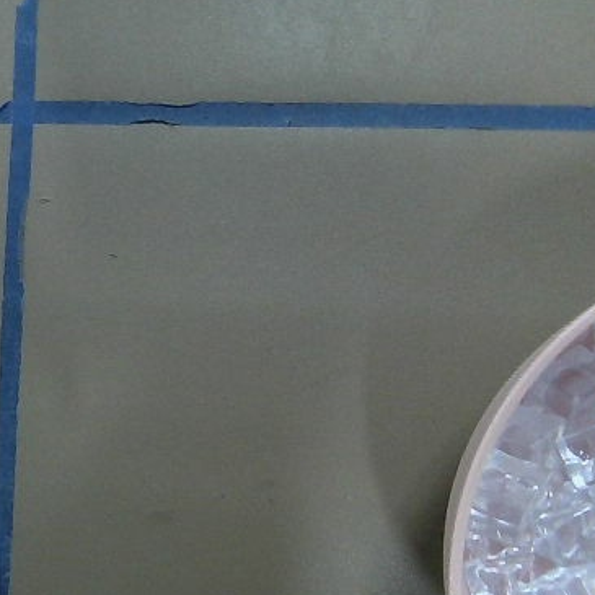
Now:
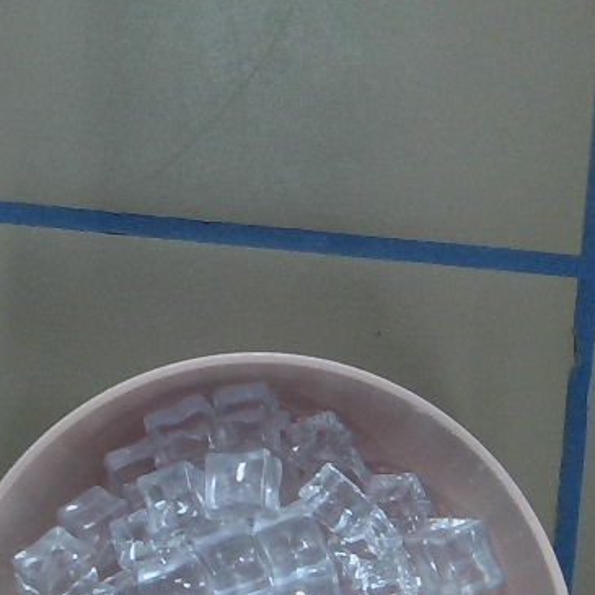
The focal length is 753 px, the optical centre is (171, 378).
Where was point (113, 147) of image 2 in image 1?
[474, 31]
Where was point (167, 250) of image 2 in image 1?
[543, 142]
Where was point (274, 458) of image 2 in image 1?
out of view
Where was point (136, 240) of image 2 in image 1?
[506, 134]
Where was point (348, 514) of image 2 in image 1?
out of view
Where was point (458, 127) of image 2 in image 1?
out of view
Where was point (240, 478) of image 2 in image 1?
out of view
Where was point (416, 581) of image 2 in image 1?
out of view
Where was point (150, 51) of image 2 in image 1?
out of view
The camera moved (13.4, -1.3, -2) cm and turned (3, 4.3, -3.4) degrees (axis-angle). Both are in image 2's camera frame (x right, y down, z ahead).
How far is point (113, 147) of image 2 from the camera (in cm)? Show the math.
Match in image 1: (474, 31)
Lens distortion: small
Without the rotation = (474, 31) rotated by (-3, -4.3, 3.4) degrees = (422, 102)
Parallax in x = 422 - 113 = 309 px
Pixels from centre = 422 - 171 = 251 px
Depth = (focal length × move right - pixels from centre × move ahead) / parallax = (753 × 13.4 - 251 × (-2)) / 309 = (10090.2 - (-502)) / 309 = 10592.2 / 309 = 34.3 cm
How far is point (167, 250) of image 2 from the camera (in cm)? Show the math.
Match in image 1: (543, 142)
Lens distortion: small
Without the rotation = (543, 142) rotated by (-3, -4.3, 3.4) degrees = (482, 211)
Parallax in x = 482 - 167 = 315 px
Pixels from centre = 482 - 171 = 311 px
Depth = (focal length × move right - pixels from centre × move ahead) / parallax = (753 × 13.4 - 311 × (-2)) / 315 = (10090.2 - (-622)) / 315 = 10712.2 / 315 = 34.0 cm
